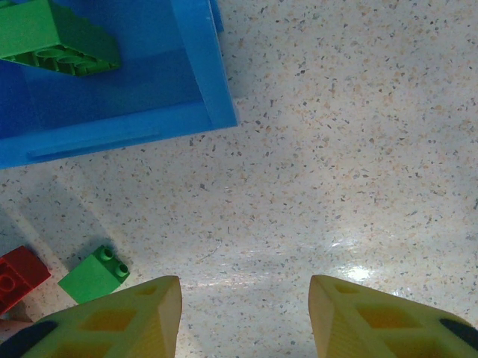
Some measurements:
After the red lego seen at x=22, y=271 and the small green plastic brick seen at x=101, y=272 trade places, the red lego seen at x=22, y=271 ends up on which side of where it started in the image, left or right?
Right
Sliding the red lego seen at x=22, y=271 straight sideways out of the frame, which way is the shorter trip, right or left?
Left
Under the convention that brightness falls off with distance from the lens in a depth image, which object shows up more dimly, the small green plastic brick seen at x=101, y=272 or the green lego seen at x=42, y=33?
The small green plastic brick
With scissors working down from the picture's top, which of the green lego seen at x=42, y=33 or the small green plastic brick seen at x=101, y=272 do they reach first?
The green lego
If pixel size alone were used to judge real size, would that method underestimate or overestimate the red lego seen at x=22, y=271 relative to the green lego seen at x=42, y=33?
Underestimate
